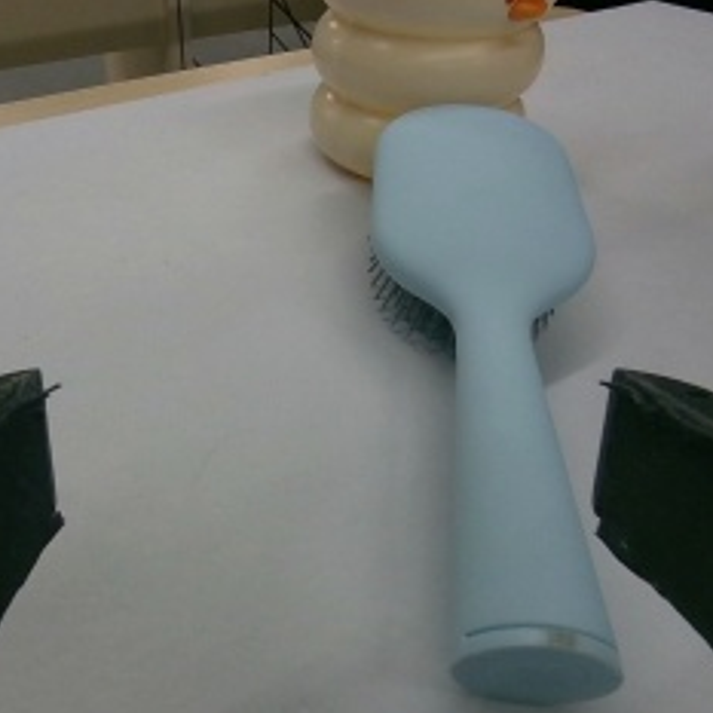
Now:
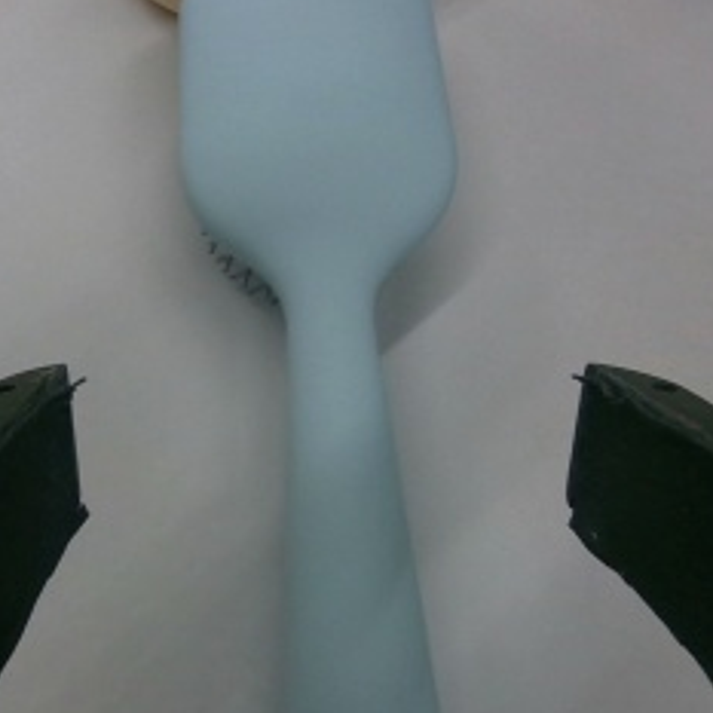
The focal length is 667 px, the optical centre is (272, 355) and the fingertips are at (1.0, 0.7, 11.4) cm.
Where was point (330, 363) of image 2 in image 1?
[500, 361]
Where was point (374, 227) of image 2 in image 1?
[535, 278]
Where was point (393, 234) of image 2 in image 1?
[545, 283]
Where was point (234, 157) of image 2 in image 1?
[420, 223]
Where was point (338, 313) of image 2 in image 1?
[506, 329]
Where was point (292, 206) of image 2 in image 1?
[467, 255]
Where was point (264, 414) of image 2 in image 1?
[424, 429]
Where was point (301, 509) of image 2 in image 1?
[469, 477]
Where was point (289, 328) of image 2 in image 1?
[457, 342]
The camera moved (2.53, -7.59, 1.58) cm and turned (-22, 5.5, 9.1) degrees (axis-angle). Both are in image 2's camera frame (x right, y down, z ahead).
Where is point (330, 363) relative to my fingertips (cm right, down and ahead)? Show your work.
Same point in image 1: (500, 361)
Lens distortion: small
Without the rotation = (500, 361) rotated by (22, -5.5, -9.1) degrees = (423, 63)
Shift in y = 63 - 363 = -300 px
Pixels from centre = 63 - 355 = -292 px
Depth = (focal length × move down - pixels from centre × move ahead) / shift = (667 × (-7.59) - (-292) × 1.58) / (-300) = (-5062.53 - (-461.36)) / (-300) = -4601.17 / (-300) = 15.3 cm
Right of the camera = (x - centre x) × depth / focal length = (330 - 272) × 15.3 / 667 = 1.3 cm
Down from the camera = (y - centre y) × depth / focal length = (363 - 355) × 15.3 / 667 = 0.2 cm
From the fingertips = (right, down, depth) - fingertips = (1.3, 0.2, 15.3) - (1.0, 0.7, 11.4) = (0.3, -0.5, 3.9) cm
Between the fingers? no
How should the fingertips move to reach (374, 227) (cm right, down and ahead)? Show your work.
Same point in image 1: (535, 278)
Lens distortion: small
Without the rotation = (535, 278) rotated by (22, -5.5, -9.1) degrees = (456, -42)
Shift in y = -42 - 227 = -269 px
Pixels from centre = -42 - 355 = -397 px
Depth = (focal length × move down - pixels from centre × move ahead) / shift = (667 × (-7.59) - (-397) × 1.58) / (-269) = (-5062.53 - (-627.26)) / (-269) = -4435.27 / (-269) = 16.5 cm
Right of the camera = (x - centre x) × depth / focal length = (374 - 272) × 16.5 / 667 = 2.5 cm
Down from the camera = (y - centre y) × depth / focal length = (227 - 355) × 16.5 / 667 = -3.2 cm
From the fingertips = (right, down, depth) - fingertips = (2.5, -3.2, 16.5) - (1.0, 0.7, 11.4) = (1.5, -3.9, 5.1) cm
Between the fingers? no
